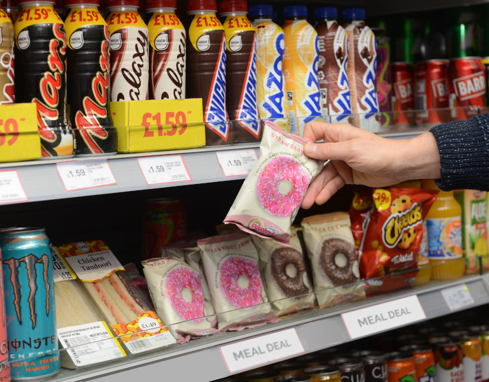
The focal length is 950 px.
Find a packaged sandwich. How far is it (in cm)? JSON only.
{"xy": [116, 296], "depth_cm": 126.4}
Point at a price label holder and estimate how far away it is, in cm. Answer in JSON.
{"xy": [158, 125], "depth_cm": 118.8}
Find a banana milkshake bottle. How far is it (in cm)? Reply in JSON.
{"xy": [301, 69], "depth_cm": 139.1}
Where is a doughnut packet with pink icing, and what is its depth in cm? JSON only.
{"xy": [274, 186], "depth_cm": 124.5}
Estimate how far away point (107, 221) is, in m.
1.52
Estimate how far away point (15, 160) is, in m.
1.09
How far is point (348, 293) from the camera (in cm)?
140.2
